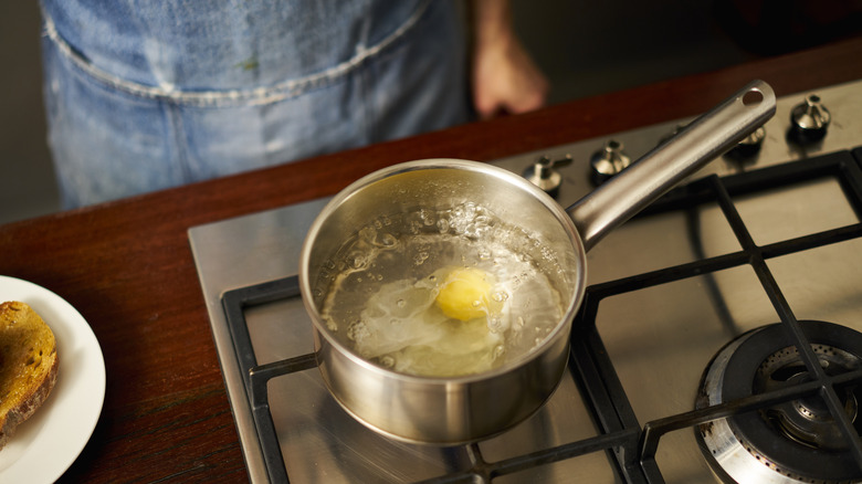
true width of the saucepan handle located at 672,162 = 2.3 cm
width of the stainless steel saucepan located at 552,256 = 14.4 cm
the egg yolk located at 465,294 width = 3.5 cm
